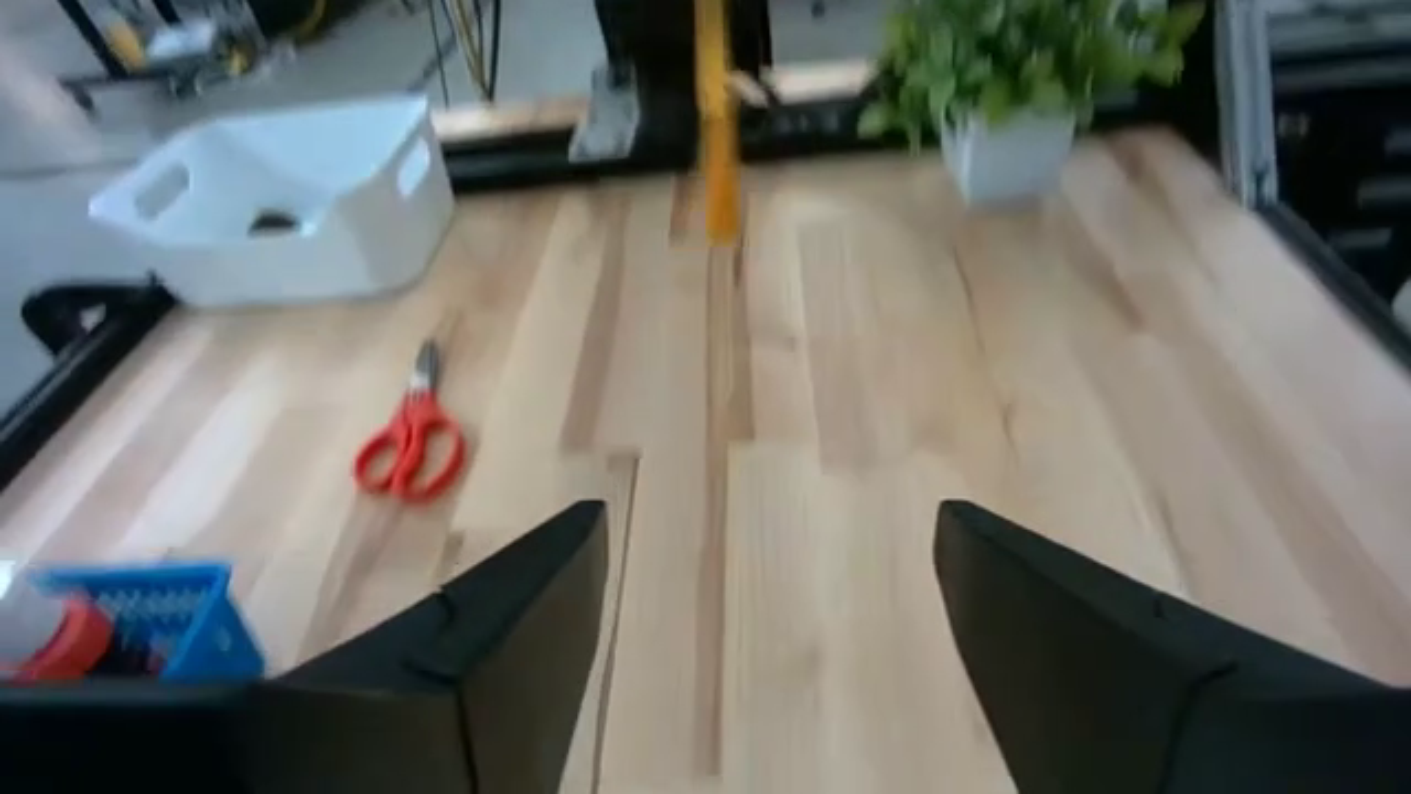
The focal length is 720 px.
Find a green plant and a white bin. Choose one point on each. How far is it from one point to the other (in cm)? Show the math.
Green plant: at (986, 58), depth ~ 38.4 cm
White bin: at (287, 208), depth ~ 58.0 cm
Gap across the image ~ 49.7 cm
Depth gap = 58.0 - 38.4 = 19.6 cm
Straight-line distance = sqrt(gap across the image**2 + depth gap**2) = sqrt(49.7**2 + 19.6**2) = 53.4 cm
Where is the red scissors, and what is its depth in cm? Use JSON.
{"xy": [389, 462], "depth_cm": 37.0}
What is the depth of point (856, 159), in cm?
53.2
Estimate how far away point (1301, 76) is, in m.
0.50
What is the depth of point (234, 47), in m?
3.73
